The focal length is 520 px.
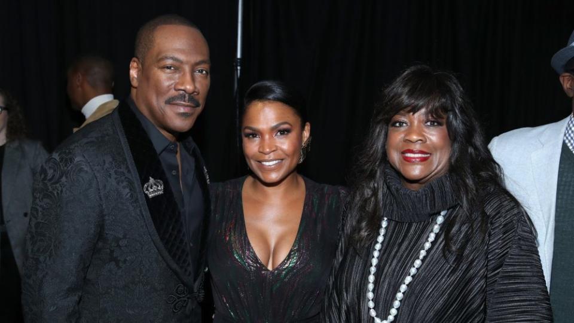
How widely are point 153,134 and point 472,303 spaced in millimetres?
1209

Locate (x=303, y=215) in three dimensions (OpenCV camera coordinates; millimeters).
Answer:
(67, 221, 2123)

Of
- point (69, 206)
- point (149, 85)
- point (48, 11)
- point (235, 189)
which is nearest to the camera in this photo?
point (69, 206)

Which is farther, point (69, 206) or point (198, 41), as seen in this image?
point (198, 41)

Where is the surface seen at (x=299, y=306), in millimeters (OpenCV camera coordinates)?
(48, 563, 2021)

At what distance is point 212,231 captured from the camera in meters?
2.11

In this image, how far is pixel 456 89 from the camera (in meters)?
1.82

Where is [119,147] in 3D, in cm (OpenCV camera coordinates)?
(-55, -5, 169)

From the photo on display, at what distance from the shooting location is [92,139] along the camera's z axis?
5.39ft

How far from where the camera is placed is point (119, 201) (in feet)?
5.38

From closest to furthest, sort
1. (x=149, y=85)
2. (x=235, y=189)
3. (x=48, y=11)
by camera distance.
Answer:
(x=149, y=85) → (x=235, y=189) → (x=48, y=11)

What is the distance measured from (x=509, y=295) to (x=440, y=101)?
2.18ft

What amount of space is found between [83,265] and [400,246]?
1.05 metres

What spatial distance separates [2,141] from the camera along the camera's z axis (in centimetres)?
291

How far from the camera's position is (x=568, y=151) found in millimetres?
2021

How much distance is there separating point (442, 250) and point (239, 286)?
787mm

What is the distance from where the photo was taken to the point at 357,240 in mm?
1896

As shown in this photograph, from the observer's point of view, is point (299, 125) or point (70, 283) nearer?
point (70, 283)

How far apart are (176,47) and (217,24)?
1.55 m

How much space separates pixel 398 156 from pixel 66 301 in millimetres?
1190

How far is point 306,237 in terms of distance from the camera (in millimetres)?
2066

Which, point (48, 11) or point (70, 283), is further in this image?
point (48, 11)

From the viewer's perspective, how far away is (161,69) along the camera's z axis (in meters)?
1.85
